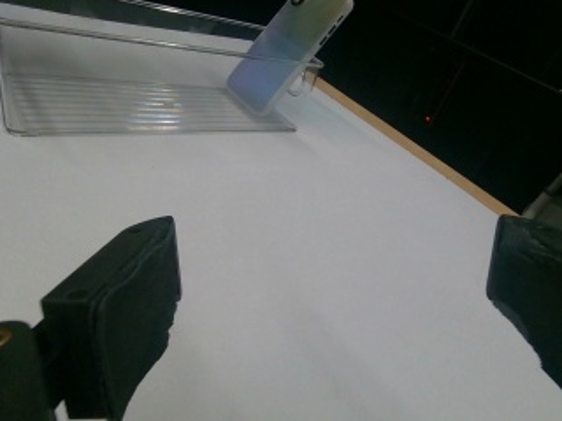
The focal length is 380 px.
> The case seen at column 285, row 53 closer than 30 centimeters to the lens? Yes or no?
no
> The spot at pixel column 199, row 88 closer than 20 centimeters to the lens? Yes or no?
no
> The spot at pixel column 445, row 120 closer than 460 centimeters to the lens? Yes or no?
yes
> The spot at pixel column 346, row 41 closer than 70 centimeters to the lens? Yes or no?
no
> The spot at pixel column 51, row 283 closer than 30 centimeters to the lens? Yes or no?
yes
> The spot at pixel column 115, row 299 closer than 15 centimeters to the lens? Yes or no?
yes
